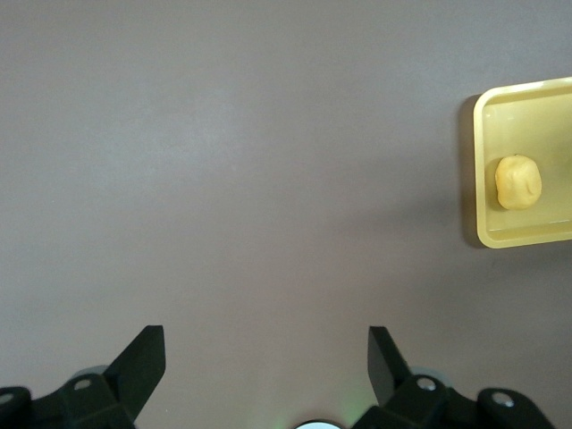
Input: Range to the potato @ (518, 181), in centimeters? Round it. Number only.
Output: 55
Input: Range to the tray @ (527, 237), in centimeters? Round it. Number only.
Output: 59
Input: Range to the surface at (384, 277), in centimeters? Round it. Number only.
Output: 62
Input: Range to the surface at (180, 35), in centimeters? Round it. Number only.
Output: 55
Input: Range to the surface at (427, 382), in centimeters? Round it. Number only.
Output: 11
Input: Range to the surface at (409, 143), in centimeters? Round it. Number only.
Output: 58
